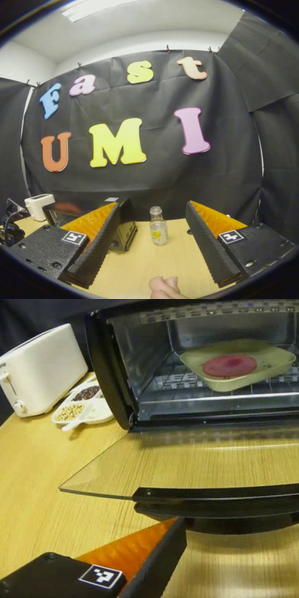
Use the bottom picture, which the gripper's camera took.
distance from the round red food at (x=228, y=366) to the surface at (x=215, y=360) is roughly 0.032 m
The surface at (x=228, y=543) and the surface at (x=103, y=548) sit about 0.118 m from each other.
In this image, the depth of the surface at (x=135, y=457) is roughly 0.310 m.
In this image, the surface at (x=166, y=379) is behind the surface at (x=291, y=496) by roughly 0.207 m.
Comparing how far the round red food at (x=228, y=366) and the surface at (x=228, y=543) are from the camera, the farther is the round red food at (x=228, y=366).
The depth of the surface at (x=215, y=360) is 0.315 m.
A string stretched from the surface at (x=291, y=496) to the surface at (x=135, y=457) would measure 0.212 m.
